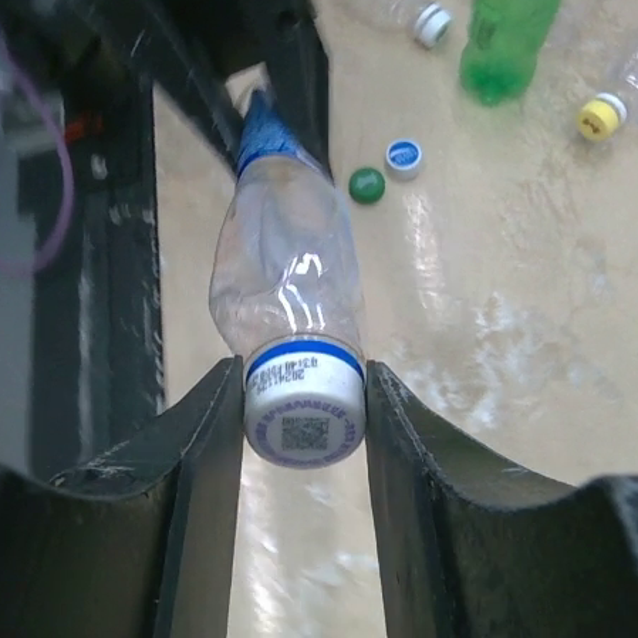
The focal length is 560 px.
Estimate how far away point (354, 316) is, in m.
0.155
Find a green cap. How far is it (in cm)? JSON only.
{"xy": [367, 182], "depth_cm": 45.7}
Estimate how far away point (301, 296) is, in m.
0.149
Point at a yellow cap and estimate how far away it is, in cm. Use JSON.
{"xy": [598, 118], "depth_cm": 41.7}
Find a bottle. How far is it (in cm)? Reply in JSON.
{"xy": [286, 296], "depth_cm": 15.0}
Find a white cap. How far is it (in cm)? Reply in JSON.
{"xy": [304, 421], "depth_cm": 13.3}
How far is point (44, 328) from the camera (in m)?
0.463
